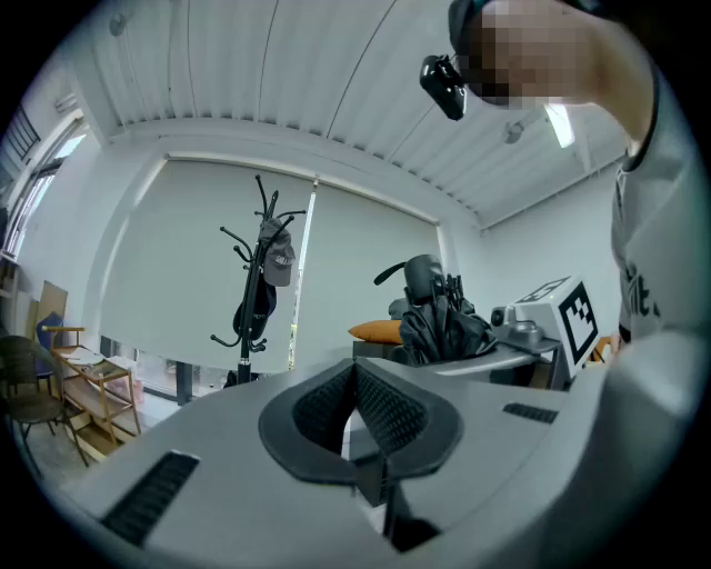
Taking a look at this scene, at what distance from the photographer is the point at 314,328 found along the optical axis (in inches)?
48.75

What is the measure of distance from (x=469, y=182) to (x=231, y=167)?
281.3 centimetres

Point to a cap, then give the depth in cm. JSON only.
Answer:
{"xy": [278, 257], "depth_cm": 62.0}

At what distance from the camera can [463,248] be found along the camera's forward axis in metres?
2.072

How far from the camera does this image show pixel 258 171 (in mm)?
1350

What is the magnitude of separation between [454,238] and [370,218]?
122.3cm

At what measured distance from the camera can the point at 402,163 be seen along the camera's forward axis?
5.557ft

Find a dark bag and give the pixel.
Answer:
[254,311]

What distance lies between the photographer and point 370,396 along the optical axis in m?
0.085

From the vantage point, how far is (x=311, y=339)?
120.9 centimetres

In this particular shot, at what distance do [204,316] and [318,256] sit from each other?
99.0cm

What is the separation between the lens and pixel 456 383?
0.065 m

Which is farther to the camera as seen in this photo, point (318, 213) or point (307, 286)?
point (318, 213)

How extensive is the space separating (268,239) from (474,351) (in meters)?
0.707

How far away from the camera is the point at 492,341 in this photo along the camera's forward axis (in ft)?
0.371

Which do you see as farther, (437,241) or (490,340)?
(437,241)

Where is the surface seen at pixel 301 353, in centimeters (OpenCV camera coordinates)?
(-39.1, 54.3, 115.2)

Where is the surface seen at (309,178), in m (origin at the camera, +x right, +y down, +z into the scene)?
(-0.460, -1.050, 1.528)
